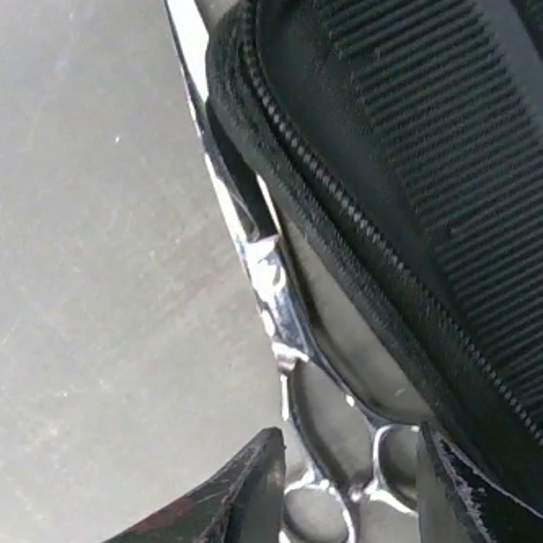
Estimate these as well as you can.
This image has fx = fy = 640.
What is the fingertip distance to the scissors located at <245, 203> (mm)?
Roughly 63 mm
